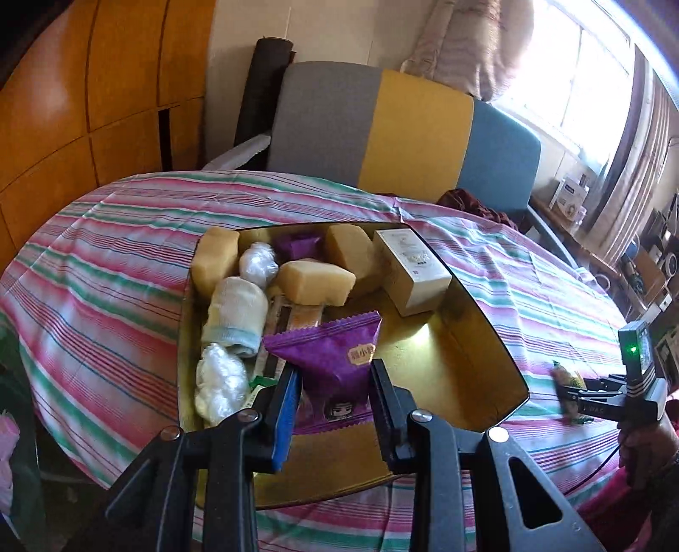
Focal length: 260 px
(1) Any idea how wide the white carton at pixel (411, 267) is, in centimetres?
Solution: 6.8 centimetres
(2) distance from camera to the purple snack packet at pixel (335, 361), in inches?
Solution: 4.1 inches
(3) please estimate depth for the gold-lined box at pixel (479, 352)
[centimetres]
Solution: 23.9 centimetres
